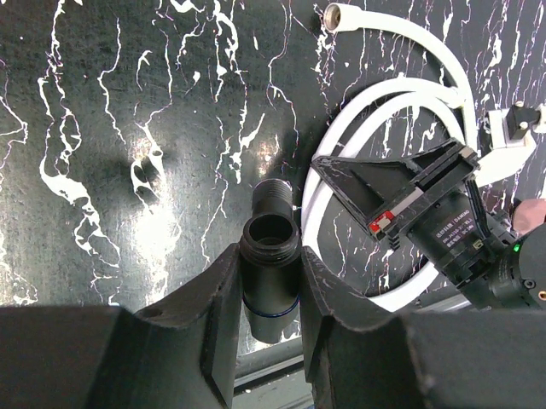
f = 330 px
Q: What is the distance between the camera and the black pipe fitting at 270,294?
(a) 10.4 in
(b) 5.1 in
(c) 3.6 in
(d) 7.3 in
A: b
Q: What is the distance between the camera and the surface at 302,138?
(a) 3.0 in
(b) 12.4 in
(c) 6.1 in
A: b
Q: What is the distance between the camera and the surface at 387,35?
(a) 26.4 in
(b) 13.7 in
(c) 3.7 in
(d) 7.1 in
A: b
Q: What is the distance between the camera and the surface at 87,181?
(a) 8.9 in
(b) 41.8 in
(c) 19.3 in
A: a
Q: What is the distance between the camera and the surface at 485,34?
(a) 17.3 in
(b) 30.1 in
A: a
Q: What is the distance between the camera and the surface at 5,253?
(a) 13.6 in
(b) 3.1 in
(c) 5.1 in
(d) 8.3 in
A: d
